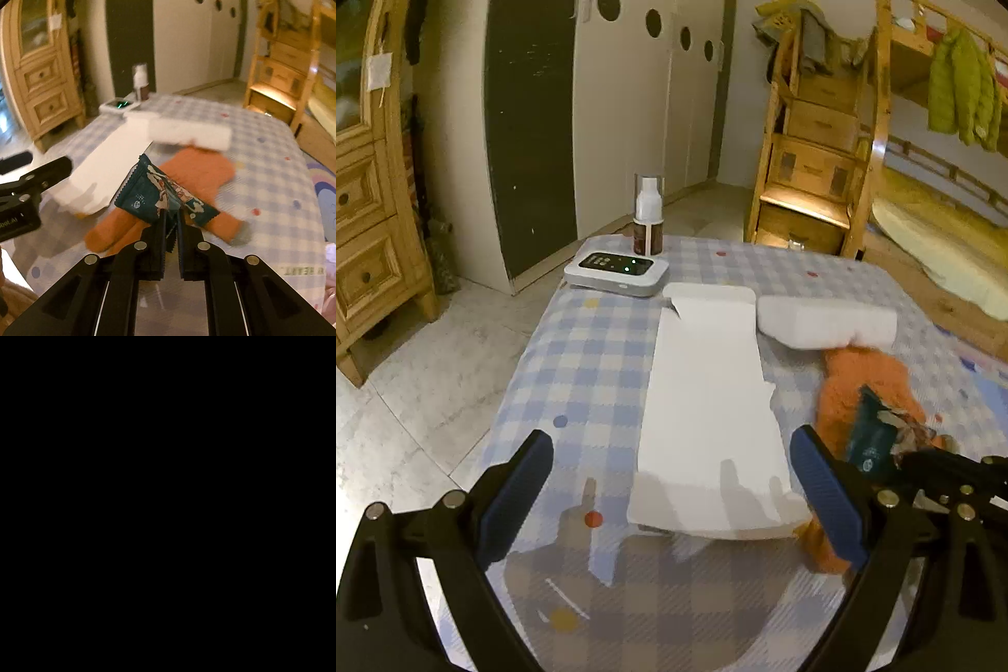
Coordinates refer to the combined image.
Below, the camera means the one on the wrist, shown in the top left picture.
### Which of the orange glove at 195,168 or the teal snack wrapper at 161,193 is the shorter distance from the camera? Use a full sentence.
The nearer to the camera, of the orange glove at 195,168 and the teal snack wrapper at 161,193, is the teal snack wrapper.

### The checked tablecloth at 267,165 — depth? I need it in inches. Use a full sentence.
The depth of the checked tablecloth at 267,165 is 8.1 in.

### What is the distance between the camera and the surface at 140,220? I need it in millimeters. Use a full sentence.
The surface at 140,220 sits 138 mm from the camera.

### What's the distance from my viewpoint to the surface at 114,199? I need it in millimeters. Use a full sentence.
From the viewpoint of this photo, the surface at 114,199 is 171 mm away.

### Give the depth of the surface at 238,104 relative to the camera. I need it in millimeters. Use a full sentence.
From the viewpoint of this photo, the surface at 238,104 is 1384 mm away.

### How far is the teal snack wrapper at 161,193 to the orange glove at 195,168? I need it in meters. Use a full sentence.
Taking depth into account, the teal snack wrapper at 161,193 and the orange glove at 195,168 are 0.057 m apart.

